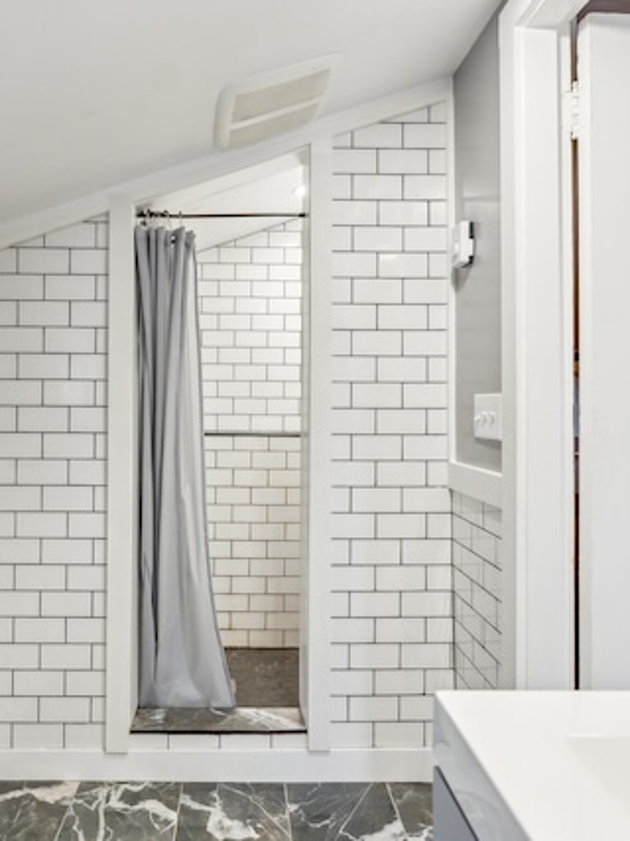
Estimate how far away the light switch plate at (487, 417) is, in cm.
168.4
